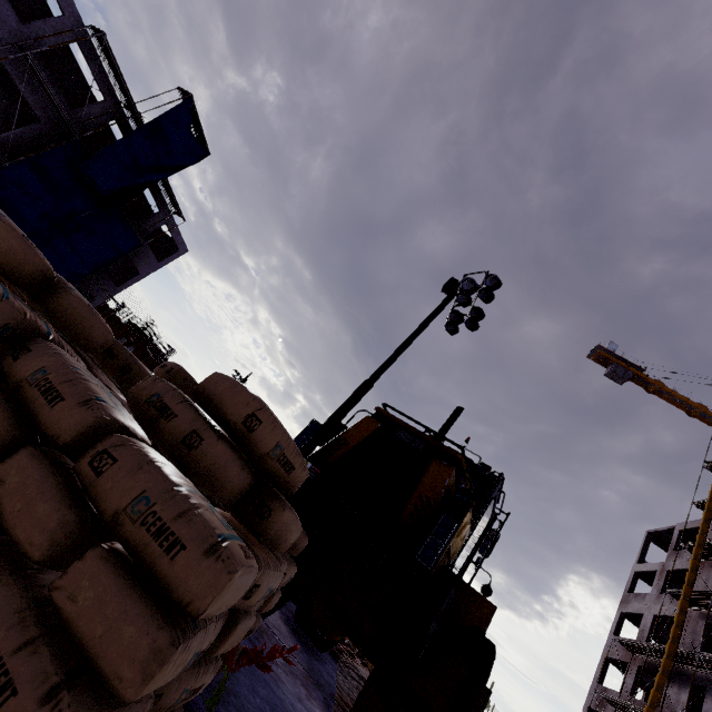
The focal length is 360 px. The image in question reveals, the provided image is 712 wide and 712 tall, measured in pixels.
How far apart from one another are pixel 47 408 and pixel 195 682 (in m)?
1.14

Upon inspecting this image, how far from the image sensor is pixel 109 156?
22.5m

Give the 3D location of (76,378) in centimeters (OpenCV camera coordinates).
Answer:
(-100, 8, 127)

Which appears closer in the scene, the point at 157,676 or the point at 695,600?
the point at 157,676

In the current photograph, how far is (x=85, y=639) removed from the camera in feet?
2.79

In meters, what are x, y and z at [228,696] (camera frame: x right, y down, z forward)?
(-1.11, 2.96, 3.09)

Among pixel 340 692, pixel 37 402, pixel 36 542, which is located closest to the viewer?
pixel 36 542

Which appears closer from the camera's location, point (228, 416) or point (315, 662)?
point (228, 416)

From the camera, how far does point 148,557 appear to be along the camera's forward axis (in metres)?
0.95

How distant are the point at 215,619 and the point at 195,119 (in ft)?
109

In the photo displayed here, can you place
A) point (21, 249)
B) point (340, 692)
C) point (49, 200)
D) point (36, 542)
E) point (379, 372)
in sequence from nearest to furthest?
point (36, 542) → point (21, 249) → point (340, 692) → point (379, 372) → point (49, 200)

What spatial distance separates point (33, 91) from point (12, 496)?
29.6m

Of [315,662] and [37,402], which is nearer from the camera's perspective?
[37,402]

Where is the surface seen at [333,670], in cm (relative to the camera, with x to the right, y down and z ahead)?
(-48, 657, 745)

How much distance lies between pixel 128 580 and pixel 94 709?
25 cm

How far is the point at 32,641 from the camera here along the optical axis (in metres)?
0.84

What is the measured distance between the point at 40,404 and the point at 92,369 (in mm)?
796

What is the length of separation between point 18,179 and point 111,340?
27.1 m

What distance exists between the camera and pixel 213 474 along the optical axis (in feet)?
4.29

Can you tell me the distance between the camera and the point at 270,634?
575 centimetres

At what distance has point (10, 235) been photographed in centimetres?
165

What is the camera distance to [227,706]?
116 inches

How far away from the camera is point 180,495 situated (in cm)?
105
